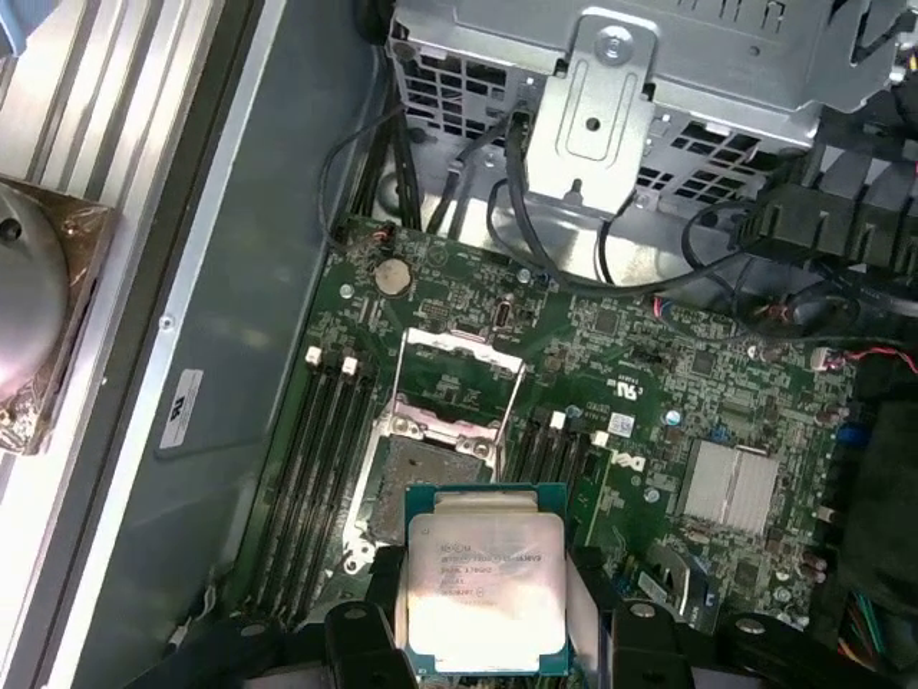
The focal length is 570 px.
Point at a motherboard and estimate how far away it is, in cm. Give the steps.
Location: (686, 438)
Opposite edges: (283, 406), (812, 557)
Apparent size = sqrt((812 - 283)^2 + (557 - 406)^2) = 550 px
True size: about 30.2 cm
Depth = focal length * true size / apparent size = 570 * 30.2 / 550 = 31.3 cm
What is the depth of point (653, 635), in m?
0.10
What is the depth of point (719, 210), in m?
0.34
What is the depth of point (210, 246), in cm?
17.9
